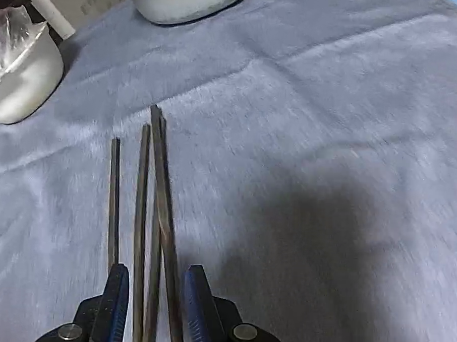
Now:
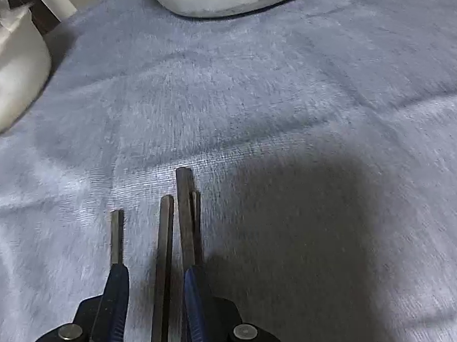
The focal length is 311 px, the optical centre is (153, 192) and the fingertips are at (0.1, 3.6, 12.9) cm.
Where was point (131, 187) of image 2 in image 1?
[124, 125]
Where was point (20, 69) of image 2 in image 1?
[43, 67]
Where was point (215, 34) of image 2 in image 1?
[180, 33]
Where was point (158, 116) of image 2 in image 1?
[140, 85]
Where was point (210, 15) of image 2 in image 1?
[177, 21]
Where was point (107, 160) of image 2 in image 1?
[109, 114]
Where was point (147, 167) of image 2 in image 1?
[134, 112]
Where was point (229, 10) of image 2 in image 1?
[189, 16]
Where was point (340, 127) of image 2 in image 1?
[250, 71]
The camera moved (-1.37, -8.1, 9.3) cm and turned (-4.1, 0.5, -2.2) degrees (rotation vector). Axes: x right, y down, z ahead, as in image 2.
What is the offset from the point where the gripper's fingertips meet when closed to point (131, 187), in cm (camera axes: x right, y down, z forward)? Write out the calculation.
In image 1: (124, 125)
Lens distortion: small
Corrected for the turn = (124, 125) rotated by (4.1, -0.5, 2.2) degrees = (124, 100)
Shift in y = 100 − 187 = -87 px
Pixels from centre = 100 − 192 = -92 px
Depth = (focal length × move down − pixels from centre × move ahead) ÷ shift = (311 × (-8.1) − (-92) × 9.3) ÷ (-87) = (-2519.1 − (-855.6)) ÷ (-87) = -1663.5 ÷ (-87) = 19.1 cm
Right of the camera = (x − centre x) × depth ÷ focal length = (131 − 153) × 19.1 ÷ 311 = -1.4 cm
Down from the camera = (y − centre y) × depth ÷ focal length = (187 − 192) × 19.1 ÷ 311 = -0.3 cm
Offset = (right, down, depth) − fingertips = (-1.4, -0.3, 19.1) − (0.1, 3.6, 12.9) = (-1.5, -3.9, 6.2) cm
Between the fingers? no
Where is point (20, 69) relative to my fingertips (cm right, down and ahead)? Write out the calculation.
In image 1: (43, 67)
Lens distortion: too large to triangulate
Estimated depth ≈ 28.7 cm
Right of the camera ≈ -13.9 cm
Down from the camera ≈ -12.9 cm
Offset = (right, down, depth) − fingertips = (-13.9, -12.9, 28.7) − (0.1, 3.6, 12.9) = (-14.0, -16.5, 15.8) cm
Between the fingers? no
